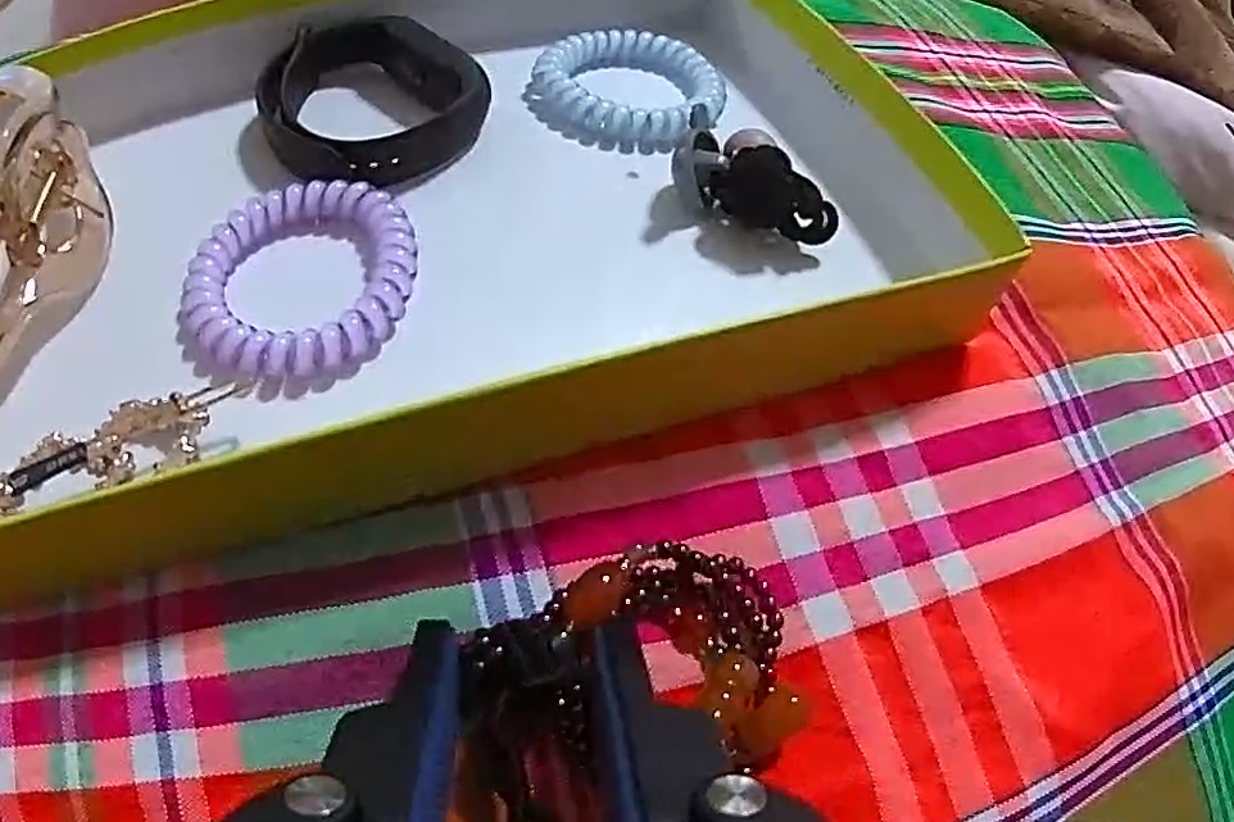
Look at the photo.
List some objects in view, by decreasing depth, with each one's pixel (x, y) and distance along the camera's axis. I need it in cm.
- light blue spiral hair tie: [554, 94], 19.8 cm
- black wristband: [439, 75], 19.0 cm
- purple spiral hair tie: [219, 341], 15.1 cm

